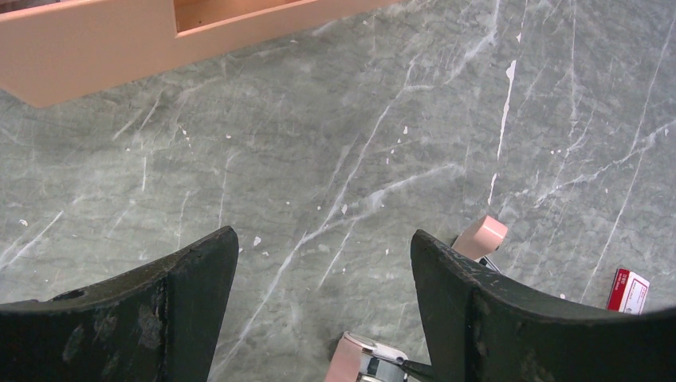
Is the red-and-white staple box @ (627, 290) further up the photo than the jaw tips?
No.
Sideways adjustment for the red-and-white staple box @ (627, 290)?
The TCP must translate sideways to align with the red-and-white staple box @ (627, 290), by 31.4 centimetres right.
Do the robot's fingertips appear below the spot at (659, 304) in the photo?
No.
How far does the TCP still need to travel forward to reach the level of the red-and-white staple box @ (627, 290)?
For the fingertips to be even with the red-and-white staple box @ (627, 290), the arm must advance 7.1 centimetres.
